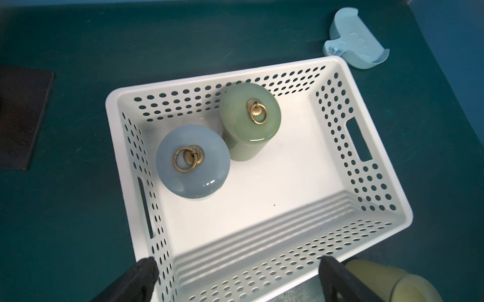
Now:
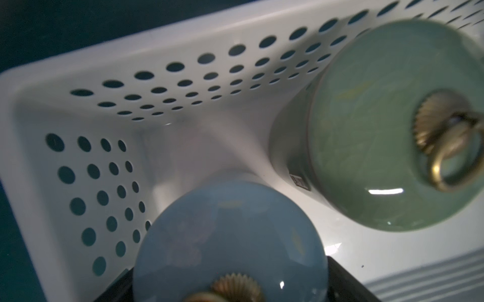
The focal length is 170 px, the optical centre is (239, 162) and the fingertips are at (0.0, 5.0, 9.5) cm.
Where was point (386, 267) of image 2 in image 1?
[286, 205]
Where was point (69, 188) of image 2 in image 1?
[127, 132]
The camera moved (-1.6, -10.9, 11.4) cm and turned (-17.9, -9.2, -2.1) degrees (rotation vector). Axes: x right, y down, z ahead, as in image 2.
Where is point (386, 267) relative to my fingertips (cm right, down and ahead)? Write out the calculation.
In image 1: (286, 205)
Lens distortion: small
Without the rotation = (286, 205) rotated by (17.9, 9.2, 2.1) degrees = (314, 154)
Parallax in y = 154 - 267 = -113 px
Pixels from centre = 154 - 162 = -8 px
Depth = (focal length * move down - pixels from centre * move ahead) / parallax = (170 * (-10.9) - (-8) * 11.4) / (-113) = (-1853 - (-91.2)) / (-113) = -1761.8 / (-113) = 15.6 cm
Right of the camera: about 13.6 cm
Down from the camera: about 9.0 cm
Offset = (right, down, depth) - fingertips = (13.6, 9.0, 15.6) - (0.0, 5.0, 9.5) = (13.6, 4.0, 6.1) cm
Between the fingers? no
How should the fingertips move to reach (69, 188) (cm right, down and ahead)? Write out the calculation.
In image 1: (127, 132)
Lens distortion: small
Without the rotation = (127, 132) rotated by (17.9, 9.2, 2.1) degrees = (155, 74)
Parallax in y = 74 - 188 = -114 px
Pixels from centre = 74 - 162 = -88 px
Depth = (focal length * move down - pixels from centre * move ahead) / parallax = (170 * (-10.9) - (-88) * 11.4) / (-114) = (-1853 - (-1003.2)) / (-114) = -849.8 / (-114) = 7.5 cm
Right of the camera = (x - centre x) * depth / focal length = (69 - 239) * 7.5 / 170 = -7.5 cm
Down from the camera = (y - centre y) * depth / focal length = (188 - 162) * 7.5 / 170 = 1.1 cm
Offset = (right, down, depth) - fingertips = (-7.5, 1.1, 7.5) - (0.0, 5.0, 9.5) = (-7.5, -3.9, -2.0) cm
Between the fingers? no
